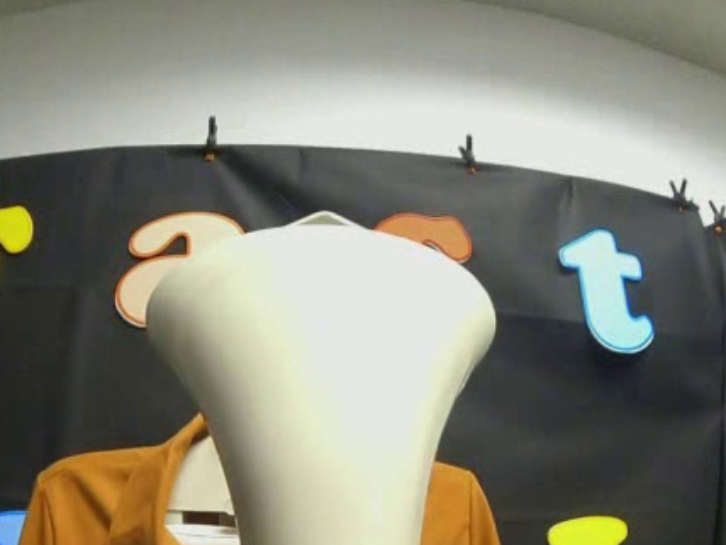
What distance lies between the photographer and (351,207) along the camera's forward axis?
1.005 m

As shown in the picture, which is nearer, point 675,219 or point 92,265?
point 92,265

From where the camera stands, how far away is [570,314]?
95.5 cm

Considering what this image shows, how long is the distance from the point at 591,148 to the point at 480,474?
0.944 m

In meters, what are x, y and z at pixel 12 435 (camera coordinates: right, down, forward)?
(-0.525, 0.246, 0.676)

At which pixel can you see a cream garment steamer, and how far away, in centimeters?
(324, 455), 9.4 centimeters

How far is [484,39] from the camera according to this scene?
1448 mm

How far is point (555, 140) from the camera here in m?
1.257

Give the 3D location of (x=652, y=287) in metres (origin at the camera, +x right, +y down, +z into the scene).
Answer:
(0.589, 0.003, 1.039)

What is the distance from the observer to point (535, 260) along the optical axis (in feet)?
3.312

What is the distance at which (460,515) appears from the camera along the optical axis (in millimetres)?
409

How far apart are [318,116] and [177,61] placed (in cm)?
38.8

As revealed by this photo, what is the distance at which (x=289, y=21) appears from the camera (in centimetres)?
133.7

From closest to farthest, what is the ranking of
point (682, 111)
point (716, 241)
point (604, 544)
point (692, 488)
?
point (604, 544) → point (692, 488) → point (716, 241) → point (682, 111)

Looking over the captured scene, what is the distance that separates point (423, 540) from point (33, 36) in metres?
1.609

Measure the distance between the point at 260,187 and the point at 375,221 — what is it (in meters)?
0.223

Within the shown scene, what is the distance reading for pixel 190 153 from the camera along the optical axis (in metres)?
1.023

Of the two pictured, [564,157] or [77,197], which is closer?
[77,197]
